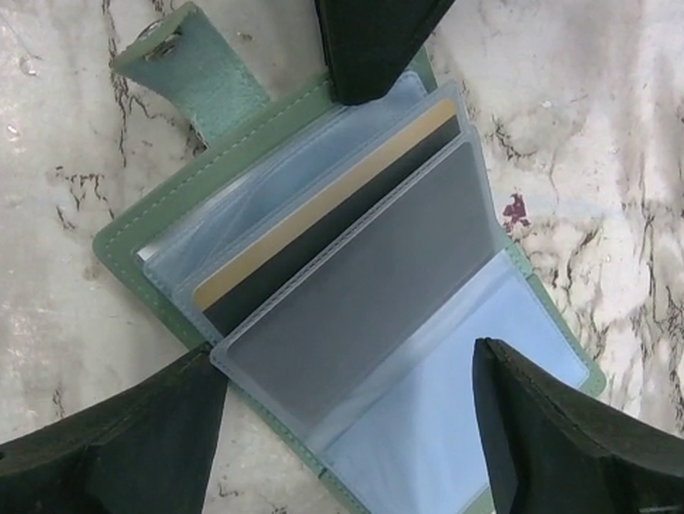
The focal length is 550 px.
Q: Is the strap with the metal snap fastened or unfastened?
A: The strap is unfastened and sticks out to the side.
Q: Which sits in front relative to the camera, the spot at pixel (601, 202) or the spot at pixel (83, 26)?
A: Looking at the spot at pixel (601, 202) and the spot at pixel (83, 26), what sits nearer the lens is the spot at pixel (83, 26).
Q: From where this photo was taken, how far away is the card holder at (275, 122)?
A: From where the picture was taken, the card holder at (275, 122) is about 5.8 inches away.
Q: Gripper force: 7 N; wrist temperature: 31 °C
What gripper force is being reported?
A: 7 N
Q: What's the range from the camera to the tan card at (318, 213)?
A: The range from the camera to the tan card at (318, 213) is 5.6 inches.
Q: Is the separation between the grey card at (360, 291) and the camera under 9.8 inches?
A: yes
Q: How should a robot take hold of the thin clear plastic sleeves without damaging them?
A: Pinch an edge gently, without tugging
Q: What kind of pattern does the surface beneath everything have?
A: Pale marble with dark veins
